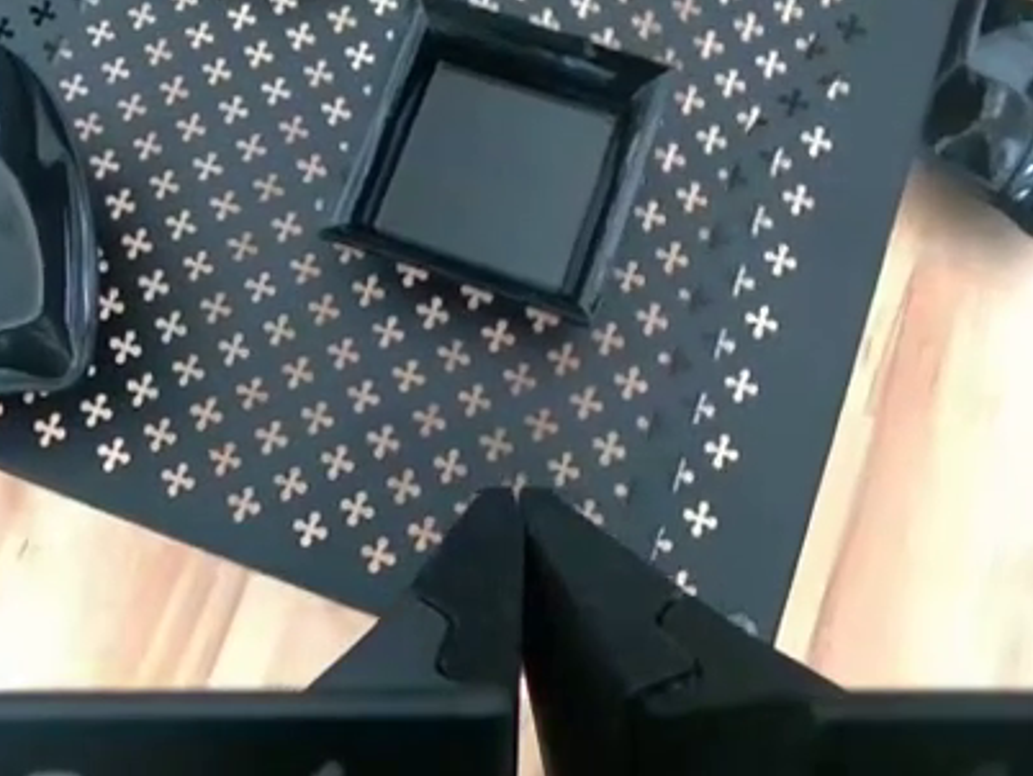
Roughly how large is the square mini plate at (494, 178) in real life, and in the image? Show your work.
Physical size ≈ 5.9 cm
Opposite edges: (380, 113), (631, 195)
Apparent size = √((631 - 380)² + (195 - 113)²) = 264 px
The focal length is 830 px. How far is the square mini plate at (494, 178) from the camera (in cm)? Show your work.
Depth = focal length × physical size / apparent size = 830 × 5.9 / 264 = 18.5 cm
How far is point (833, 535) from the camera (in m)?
0.316
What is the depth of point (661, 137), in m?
0.201
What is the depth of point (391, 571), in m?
0.183
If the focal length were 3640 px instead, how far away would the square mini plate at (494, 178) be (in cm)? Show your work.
Depth = focal length × physical size / apparent size = 3640 × 5.9 / 264 = 81.3 cm
